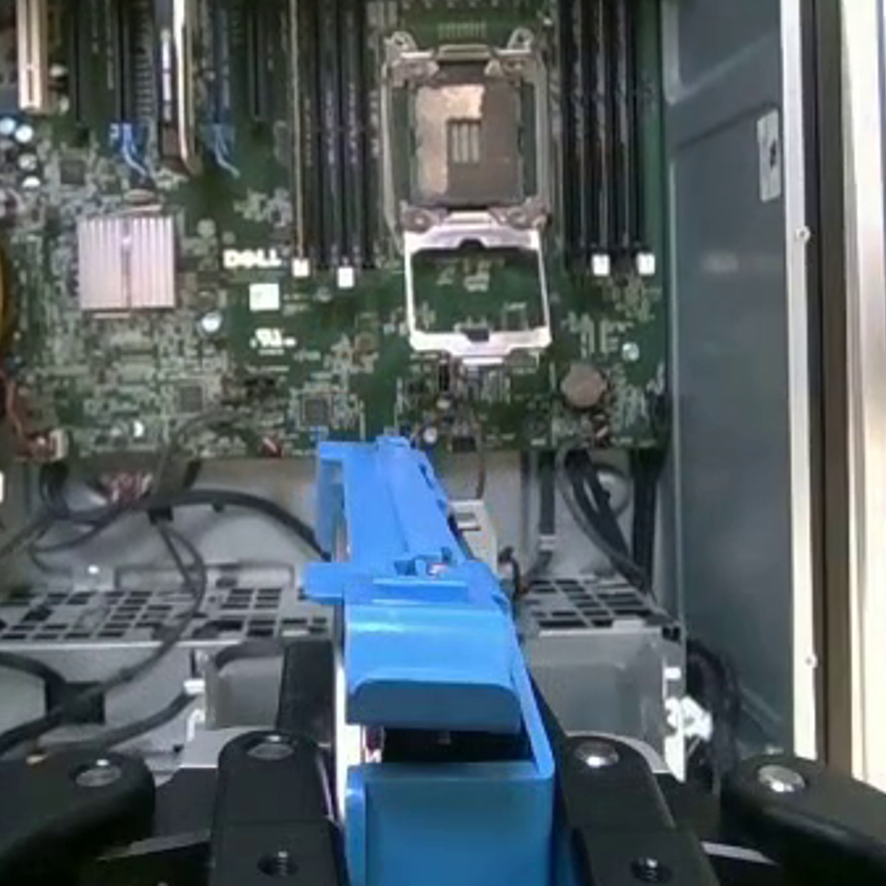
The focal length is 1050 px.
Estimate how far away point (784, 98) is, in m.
0.351
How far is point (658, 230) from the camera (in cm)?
49.7
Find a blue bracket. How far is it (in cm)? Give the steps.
Position in the image: (453, 837)
Edges: (345, 710), (530, 682)
Size in the image = √((530 − 345)² + (710 − 682)²) = 187 px
Actual size ≈ 2.1 cm
Depth = focal length × actual size / size in the image = 1050 × 2.1 / 187 = 11.8 cm
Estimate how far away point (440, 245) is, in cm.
48.8
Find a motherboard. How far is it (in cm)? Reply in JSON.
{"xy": [316, 90], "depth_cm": 49.3}
